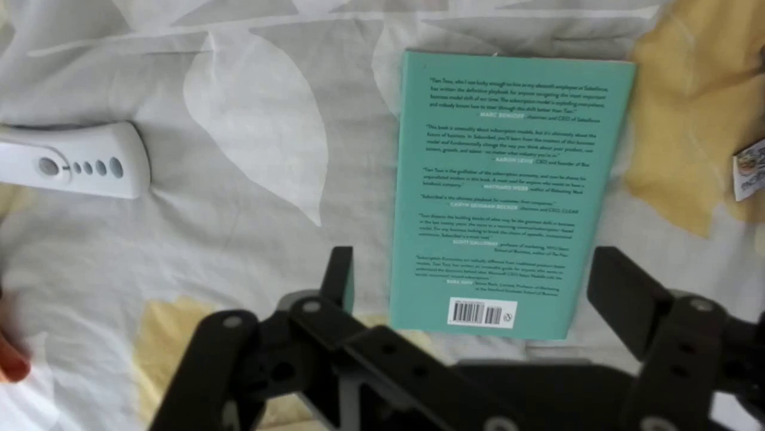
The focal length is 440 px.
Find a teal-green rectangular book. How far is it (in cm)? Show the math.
Position in the image: (501, 197)
Endpoints: (396, 191), (603, 202)
Size in pixels = √((603 − 396)² + (202 − 191)²) = 207 px
Real size ≈ 16.5 cm
Distance = focal length × real size / size in pixels = 440 × 16.5 / 207 = 35.1 cm
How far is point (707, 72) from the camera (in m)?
0.318
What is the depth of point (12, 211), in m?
0.385
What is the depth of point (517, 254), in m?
0.370
